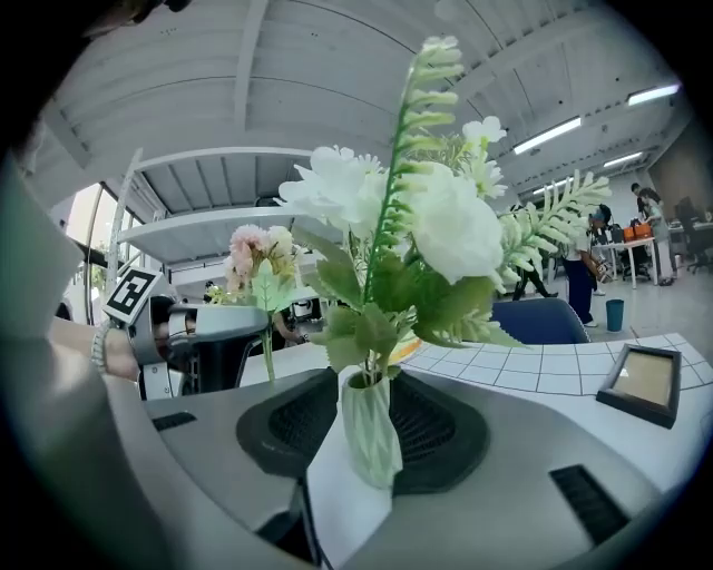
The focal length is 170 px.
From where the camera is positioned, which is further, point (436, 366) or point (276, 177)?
point (276, 177)

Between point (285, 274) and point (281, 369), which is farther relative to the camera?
point (281, 369)

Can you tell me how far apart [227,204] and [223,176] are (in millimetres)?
338

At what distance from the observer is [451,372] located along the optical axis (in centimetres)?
30.6

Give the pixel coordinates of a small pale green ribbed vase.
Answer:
(369, 429)

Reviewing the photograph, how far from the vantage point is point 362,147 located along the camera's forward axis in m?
1.852

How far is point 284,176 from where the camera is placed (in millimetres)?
1039

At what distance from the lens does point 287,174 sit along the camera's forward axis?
1030 millimetres

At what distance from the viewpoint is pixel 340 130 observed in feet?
5.311

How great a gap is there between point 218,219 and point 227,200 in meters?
0.710

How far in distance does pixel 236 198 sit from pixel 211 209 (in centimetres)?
26.3

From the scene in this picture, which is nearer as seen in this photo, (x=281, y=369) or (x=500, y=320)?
(x=500, y=320)

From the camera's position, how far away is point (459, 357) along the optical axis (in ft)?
1.164

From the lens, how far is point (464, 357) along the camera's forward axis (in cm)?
34.5

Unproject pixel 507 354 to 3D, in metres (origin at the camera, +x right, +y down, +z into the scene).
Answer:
(0.326, 0.152, 0.282)

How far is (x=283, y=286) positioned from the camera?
0.224m

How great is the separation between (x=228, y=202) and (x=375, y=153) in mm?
1942

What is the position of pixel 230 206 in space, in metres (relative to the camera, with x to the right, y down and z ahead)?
(-1.083, -0.664, 1.127)
